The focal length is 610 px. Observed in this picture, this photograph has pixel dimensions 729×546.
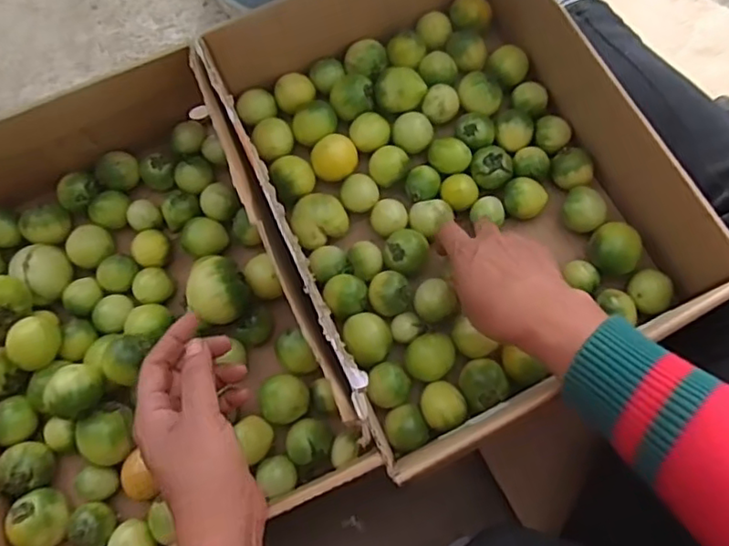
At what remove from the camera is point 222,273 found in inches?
18.40

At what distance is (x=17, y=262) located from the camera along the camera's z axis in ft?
1.654

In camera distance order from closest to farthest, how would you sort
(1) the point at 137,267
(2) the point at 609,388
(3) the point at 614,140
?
(2) the point at 609,388 → (3) the point at 614,140 → (1) the point at 137,267

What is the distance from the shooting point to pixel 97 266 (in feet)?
1.711

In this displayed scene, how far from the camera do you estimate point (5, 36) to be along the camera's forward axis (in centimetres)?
70.9

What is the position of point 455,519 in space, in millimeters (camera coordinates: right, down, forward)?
(75, 193, 514)

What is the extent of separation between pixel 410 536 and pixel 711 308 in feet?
0.952

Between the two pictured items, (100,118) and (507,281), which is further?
(100,118)

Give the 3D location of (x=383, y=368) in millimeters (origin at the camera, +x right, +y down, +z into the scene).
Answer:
(16, 69, 474)

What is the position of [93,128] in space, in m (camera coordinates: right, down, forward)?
(-0.223, -0.122, 0.507)

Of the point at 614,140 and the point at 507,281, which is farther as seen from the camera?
the point at 614,140

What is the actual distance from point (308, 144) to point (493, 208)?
0.169 meters

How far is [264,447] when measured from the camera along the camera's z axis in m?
0.475

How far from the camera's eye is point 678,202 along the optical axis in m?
0.421

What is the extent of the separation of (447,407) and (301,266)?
0.151m

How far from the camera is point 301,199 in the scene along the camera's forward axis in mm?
508

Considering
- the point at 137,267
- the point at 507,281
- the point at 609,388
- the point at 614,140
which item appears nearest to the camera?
the point at 609,388

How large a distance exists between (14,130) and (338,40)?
27.2cm

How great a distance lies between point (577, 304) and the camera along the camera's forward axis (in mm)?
371

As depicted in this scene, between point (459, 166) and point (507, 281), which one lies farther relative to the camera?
point (459, 166)

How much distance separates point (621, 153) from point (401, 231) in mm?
185

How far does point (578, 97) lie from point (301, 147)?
241 mm

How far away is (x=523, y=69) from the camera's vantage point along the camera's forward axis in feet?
1.718
